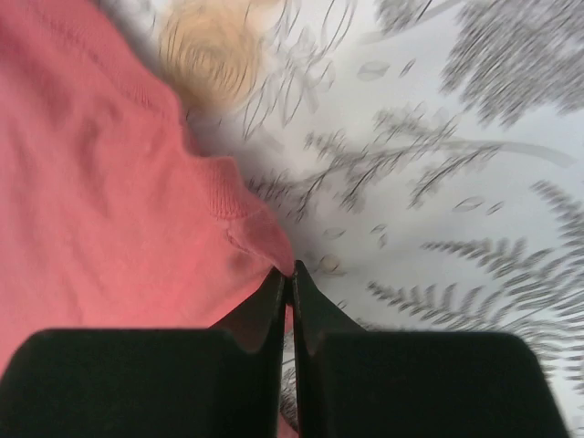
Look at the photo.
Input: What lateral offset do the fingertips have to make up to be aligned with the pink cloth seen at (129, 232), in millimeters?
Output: left: 77
